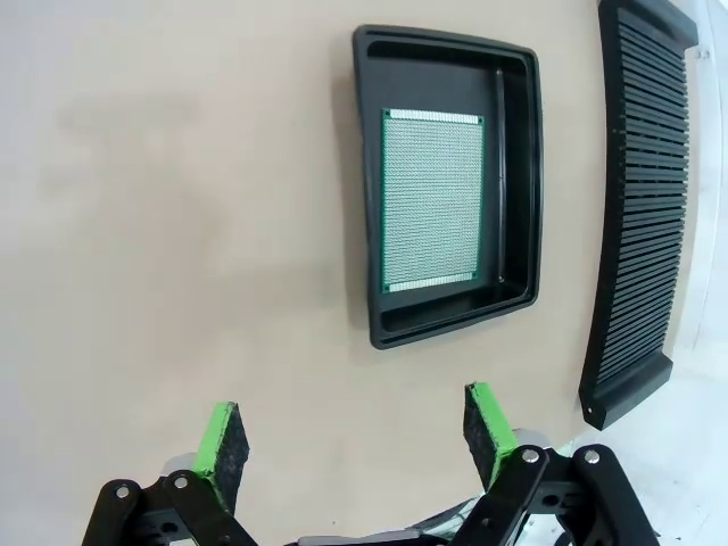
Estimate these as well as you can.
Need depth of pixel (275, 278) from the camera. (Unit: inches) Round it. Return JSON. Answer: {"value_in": 9}
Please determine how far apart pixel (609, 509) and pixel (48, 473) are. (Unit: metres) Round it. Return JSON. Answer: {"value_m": 0.31}
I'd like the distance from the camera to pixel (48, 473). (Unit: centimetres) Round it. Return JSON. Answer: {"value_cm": 20}
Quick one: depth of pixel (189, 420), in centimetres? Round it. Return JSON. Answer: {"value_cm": 24}
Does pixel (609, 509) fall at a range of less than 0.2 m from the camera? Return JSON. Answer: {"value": true}
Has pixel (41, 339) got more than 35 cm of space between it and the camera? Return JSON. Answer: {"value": false}
